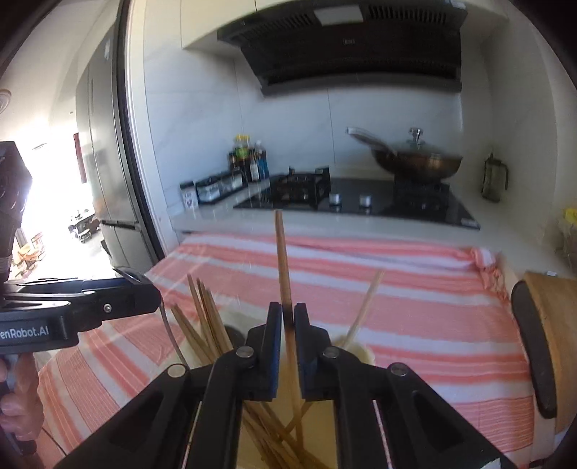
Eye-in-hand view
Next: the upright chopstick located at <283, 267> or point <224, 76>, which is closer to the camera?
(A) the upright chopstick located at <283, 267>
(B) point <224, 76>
(A) the upright chopstick located at <283, 267>
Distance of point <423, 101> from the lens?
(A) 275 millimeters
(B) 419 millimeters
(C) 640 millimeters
(C) 640 millimeters
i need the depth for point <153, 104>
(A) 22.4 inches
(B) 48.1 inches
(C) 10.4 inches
(A) 22.4 inches
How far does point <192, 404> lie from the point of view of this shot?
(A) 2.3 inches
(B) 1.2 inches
(A) 2.3 inches
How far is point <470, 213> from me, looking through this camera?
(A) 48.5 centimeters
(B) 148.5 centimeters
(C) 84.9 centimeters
(A) 48.5 centimeters
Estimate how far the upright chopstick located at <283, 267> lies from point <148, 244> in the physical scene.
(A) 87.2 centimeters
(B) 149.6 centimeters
(A) 87.2 centimeters
